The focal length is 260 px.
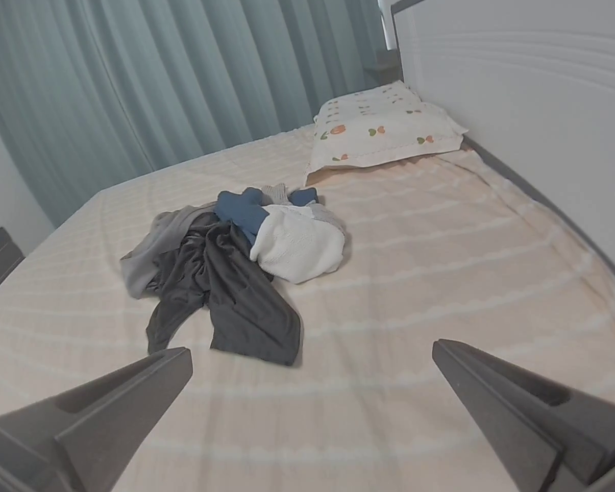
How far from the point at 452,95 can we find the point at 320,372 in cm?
75.3

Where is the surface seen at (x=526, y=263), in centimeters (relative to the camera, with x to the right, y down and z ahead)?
(32.5, 3.4, 32.5)

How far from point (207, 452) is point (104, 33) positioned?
6.911 ft

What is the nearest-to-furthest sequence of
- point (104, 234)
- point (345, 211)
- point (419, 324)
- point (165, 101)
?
point (419, 324) → point (345, 211) → point (104, 234) → point (165, 101)

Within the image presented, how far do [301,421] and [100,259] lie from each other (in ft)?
2.541

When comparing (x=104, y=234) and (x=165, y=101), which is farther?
(x=165, y=101)

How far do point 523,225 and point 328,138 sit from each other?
1.705ft

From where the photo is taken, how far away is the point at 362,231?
48.9 cm

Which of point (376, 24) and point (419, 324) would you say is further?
point (376, 24)

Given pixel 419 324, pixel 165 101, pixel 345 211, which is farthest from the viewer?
pixel 165 101

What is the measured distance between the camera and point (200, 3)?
1.025 meters

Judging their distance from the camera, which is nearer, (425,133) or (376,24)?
(425,133)

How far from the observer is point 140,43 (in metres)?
1.144

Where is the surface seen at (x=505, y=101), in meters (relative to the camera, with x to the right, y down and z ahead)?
(0.392, -0.272, 0.395)

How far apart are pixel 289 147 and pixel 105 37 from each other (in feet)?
4.982

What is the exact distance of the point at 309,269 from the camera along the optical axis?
16.57 inches

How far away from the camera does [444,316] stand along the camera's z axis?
316 millimetres

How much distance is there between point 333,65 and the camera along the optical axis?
1.307 meters

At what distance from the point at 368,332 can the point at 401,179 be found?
15.66 inches

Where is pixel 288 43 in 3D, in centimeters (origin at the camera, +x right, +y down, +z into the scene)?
(-10.6, -109.6, 118.8)

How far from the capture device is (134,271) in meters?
0.463

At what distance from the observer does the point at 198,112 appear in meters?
1.443

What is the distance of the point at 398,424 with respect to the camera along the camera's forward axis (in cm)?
23.8
